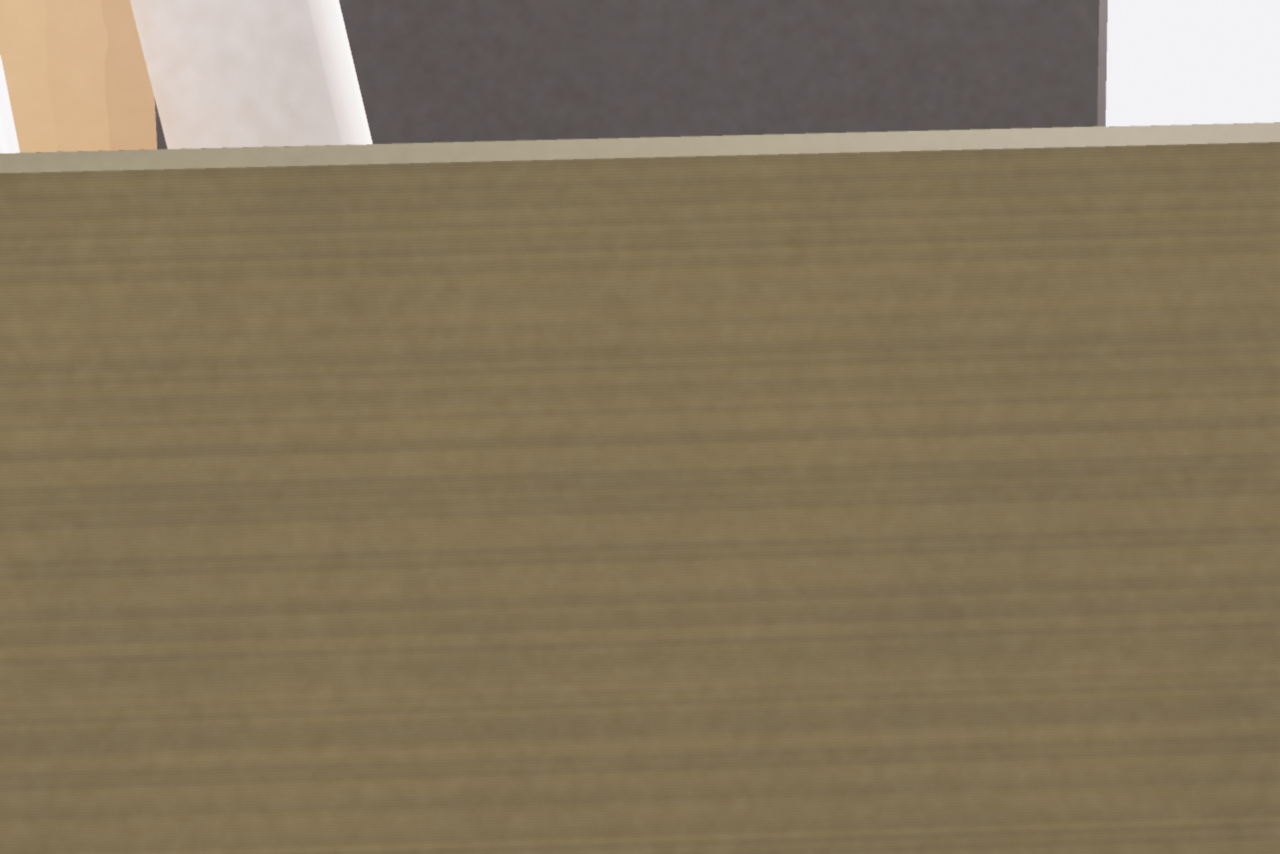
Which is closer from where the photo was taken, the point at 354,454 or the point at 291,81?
the point at 354,454

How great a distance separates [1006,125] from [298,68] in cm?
61.7

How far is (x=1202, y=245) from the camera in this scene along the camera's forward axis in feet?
2.50

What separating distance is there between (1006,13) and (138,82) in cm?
344.0

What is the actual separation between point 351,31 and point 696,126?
19.4 cm

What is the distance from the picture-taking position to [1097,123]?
5.240ft

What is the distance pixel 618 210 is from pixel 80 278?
106mm

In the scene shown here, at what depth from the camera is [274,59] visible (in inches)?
41.45

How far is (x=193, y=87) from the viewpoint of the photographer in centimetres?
105.6

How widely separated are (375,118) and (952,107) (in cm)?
31.1

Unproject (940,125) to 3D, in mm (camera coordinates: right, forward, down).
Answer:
(128, 1639, -129)

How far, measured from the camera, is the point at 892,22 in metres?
1.64

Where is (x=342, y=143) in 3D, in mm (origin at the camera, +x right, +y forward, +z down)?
(-83, 1070, -79)

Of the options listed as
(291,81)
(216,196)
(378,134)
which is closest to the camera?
(216,196)

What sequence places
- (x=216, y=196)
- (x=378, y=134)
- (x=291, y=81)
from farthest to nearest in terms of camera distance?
(x=378, y=134)
(x=291, y=81)
(x=216, y=196)

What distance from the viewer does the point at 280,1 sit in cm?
105.0

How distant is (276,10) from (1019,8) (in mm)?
615

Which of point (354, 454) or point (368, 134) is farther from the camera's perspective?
point (368, 134)

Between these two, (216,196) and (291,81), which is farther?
(291,81)

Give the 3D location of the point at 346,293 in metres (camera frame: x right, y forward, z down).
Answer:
(-0.058, 0.755, -0.026)

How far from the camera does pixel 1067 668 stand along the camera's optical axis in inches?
30.82

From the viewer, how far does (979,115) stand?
162.7cm

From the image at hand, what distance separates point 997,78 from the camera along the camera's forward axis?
1618 mm
